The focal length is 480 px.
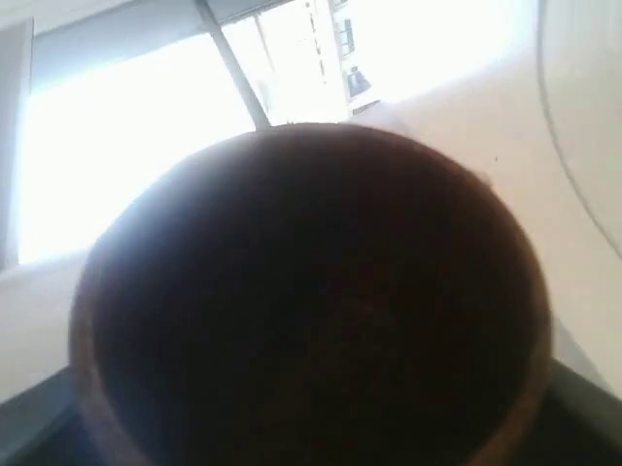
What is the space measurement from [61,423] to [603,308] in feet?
1.551

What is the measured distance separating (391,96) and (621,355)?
0.387m

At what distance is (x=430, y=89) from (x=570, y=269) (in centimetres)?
22.7

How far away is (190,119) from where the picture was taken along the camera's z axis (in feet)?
5.377

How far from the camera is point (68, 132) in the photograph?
1678mm

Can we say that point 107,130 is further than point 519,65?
Yes

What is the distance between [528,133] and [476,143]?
0.084 metres

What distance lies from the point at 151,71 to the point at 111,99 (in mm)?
174

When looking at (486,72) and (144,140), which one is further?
(144,140)

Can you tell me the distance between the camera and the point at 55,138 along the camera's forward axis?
1.670 metres

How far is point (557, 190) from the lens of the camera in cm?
40.8

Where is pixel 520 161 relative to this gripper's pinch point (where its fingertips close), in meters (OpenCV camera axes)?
(0.187, -0.077, 0.312)

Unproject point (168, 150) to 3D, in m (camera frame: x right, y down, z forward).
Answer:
(-0.468, -0.201, 1.591)

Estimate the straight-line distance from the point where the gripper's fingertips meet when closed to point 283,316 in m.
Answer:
0.011

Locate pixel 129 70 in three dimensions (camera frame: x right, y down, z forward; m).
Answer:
(-0.657, -0.516, 1.761)

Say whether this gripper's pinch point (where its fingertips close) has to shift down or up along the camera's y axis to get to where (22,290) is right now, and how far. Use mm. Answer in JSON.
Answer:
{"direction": "down", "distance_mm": 77}

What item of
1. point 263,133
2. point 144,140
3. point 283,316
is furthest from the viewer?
point 144,140

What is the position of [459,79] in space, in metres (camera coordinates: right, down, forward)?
(0.139, -0.124, 0.449)

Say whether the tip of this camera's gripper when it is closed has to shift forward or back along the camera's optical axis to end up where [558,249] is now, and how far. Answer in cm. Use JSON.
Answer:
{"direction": "forward", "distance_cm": 33.3}

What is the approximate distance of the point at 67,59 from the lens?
70.98 inches

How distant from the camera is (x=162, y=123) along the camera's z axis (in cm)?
165.1

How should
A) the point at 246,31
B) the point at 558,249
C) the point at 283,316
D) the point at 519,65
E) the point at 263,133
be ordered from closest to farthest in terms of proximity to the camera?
the point at 263,133 → the point at 283,316 → the point at 519,65 → the point at 558,249 → the point at 246,31

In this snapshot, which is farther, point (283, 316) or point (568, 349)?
point (568, 349)

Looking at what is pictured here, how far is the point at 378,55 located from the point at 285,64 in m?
1.774

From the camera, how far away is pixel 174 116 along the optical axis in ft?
5.436

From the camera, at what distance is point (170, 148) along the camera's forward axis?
1.596 m

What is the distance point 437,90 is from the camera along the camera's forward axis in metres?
0.498
